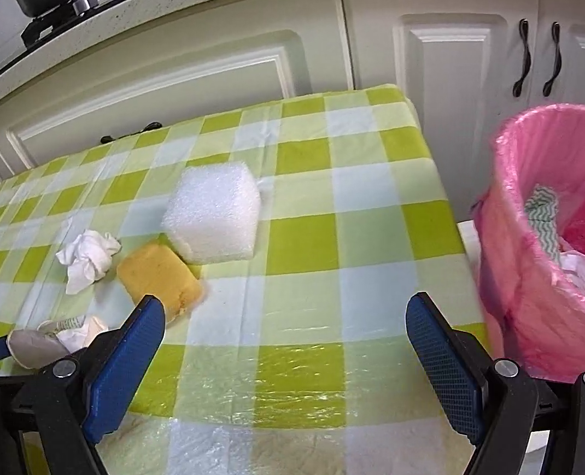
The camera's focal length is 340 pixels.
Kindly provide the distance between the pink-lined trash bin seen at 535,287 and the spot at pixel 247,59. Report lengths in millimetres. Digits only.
421
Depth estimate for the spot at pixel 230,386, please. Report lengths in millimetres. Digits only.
204
